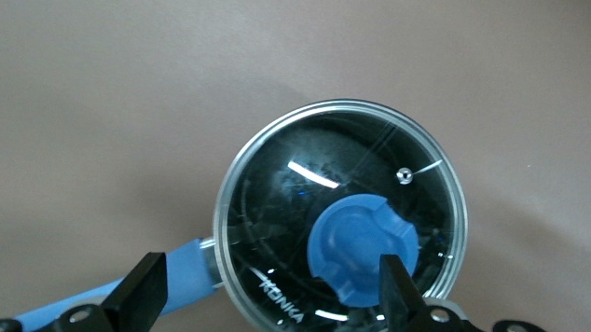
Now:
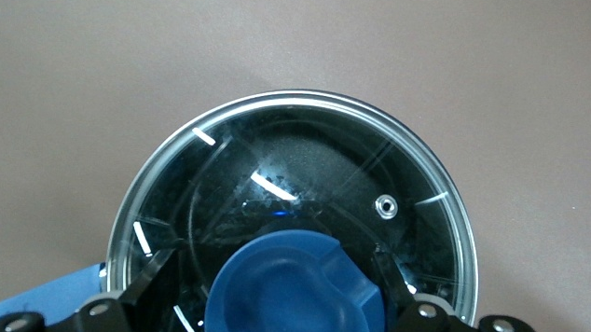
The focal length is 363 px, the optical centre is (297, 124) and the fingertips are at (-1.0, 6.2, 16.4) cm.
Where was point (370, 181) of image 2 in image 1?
[380, 159]
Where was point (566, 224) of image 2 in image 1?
[524, 178]
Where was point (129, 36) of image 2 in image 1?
[177, 60]
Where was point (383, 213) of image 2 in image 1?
[403, 180]
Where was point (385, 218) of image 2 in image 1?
[405, 183]
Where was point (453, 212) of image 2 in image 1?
[446, 173]
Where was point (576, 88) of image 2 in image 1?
[526, 75]
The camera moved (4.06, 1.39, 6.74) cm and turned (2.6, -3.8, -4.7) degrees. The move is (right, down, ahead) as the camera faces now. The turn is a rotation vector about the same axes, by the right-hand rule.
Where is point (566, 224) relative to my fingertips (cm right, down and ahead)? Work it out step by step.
Same point in image 1: (524, 178)
Lens distortion: small
Corrected for the turn = (524, 178) rotated by (-2.6, 3.8, 4.7) degrees = (555, 218)
Parallax in x = 555 - 566 = -11 px
Pixels from centre = 555 - 297 = 258 px
Depth = (focal length × move right - pixels from centre × move ahead) / parallax = (363 × 4.06 - 258 × 6.74) / (-11) = (1473.78 - 1738.92) / (-11) = -265.14 / (-11) = 24.1 cm
Right of the camera ≈ 18.1 cm
Down from the camera ≈ 6.7 cm
Offset = (right, down, depth) - fingertips = (18.1, 6.7, 24.1) - (-1.0, 6.2, 16.4) = (19.1, 0.5, 7.7) cm
Between the fingers? no
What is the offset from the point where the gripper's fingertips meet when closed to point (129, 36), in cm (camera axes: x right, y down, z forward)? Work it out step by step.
Same point in image 1: (177, 60)
Lens distortion: small
Corrected for the turn = (177, 60) rotated by (-2.6, 3.8, 4.7) degrees = (209, 70)
Parallax in x = 209 - 129 = 80 px
Pixels from centre = 209 - 297 = -88 px
Depth = (focal length × move right - pixels from centre × move ahead) / parallax = (363 × 4.06 - (-88) × 6.74) / 80 = (1473.78 - (-593.12)) / 80 = 2066.9 / 80 = 25.8 cm
Right of the camera ≈ -12.1 cm
Down from the camera ≈ -6.3 cm
Offset = (right, down, depth) - fingertips = (-12.1, -6.3, 25.8) - (-1.0, 6.2, 16.4) = (-11.1, -12.5, 9.4) cm
Between the fingers? no
